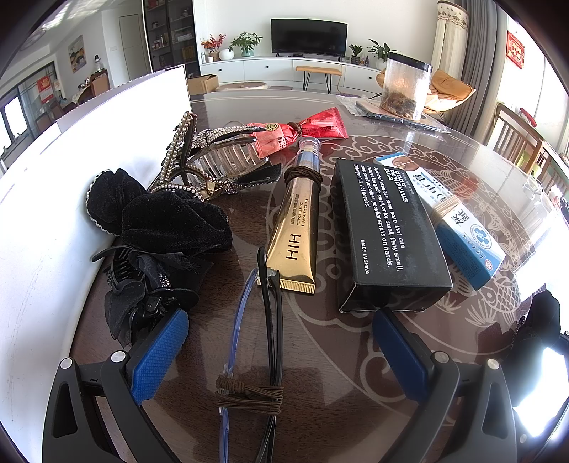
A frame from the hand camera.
<question>what depth is the spot at <258, 358> at
(Unit: millimeters)</question>
<answer>98</answer>
<question>Which one is farther, camera-wise: the spot at <298, 132> or the spot at <365, 288>?</question>
<answer>spot at <298, 132></answer>
<question>Compute the depth of the spot at <308, 209> in camera coordinates. (Unit: millimeters)</question>
<answer>138</answer>
<question>How far do you reckon the spot at <225, 374> is from the spot at <391, 228> (millimeters)?</question>
<answer>110</answer>
<question>Guess how far the spot at <225, 374> is from the lens. (Unit: millimeters)</question>
<answer>91</answer>
<question>Find the depth of the spot at <391, 228>. (Unit: millimeters)</question>
<answer>100</answer>
